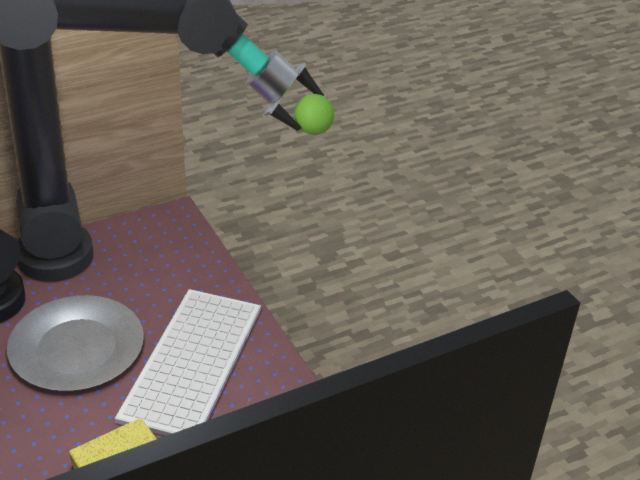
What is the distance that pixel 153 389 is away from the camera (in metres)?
1.534

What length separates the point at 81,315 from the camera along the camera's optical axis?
65.61 inches

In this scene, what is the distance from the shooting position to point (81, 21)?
1.508 metres

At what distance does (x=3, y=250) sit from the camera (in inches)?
62.78

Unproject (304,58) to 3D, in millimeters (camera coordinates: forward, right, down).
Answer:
(4260, -66, -772)

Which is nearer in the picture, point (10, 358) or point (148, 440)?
point (148, 440)

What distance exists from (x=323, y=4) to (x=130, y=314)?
3.254 meters

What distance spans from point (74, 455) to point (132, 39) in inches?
28.78

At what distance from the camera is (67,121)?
1.773 meters

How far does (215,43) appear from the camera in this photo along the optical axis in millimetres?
1651

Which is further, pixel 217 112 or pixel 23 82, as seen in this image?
pixel 217 112

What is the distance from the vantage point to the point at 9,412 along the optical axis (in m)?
1.509

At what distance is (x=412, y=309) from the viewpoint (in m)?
3.085

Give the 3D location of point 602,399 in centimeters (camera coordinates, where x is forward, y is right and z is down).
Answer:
(283.1, 79.9, 45.1)

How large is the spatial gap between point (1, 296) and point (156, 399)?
0.340 metres

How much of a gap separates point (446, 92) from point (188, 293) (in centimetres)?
259.3

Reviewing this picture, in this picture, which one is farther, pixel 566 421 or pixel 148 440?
pixel 566 421

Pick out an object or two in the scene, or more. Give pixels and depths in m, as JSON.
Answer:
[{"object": "keyboard", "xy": [190, 363], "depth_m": 1.579}]
